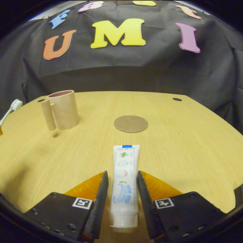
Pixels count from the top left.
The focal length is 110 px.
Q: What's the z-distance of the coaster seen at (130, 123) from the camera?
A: 29.4 cm.
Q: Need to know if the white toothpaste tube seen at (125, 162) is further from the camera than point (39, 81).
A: Nope.
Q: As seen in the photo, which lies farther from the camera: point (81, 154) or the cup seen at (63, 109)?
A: The cup seen at (63, 109).
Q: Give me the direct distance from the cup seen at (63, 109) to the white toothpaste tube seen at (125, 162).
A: 20.4 cm.
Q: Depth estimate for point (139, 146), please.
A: 21.3 cm.
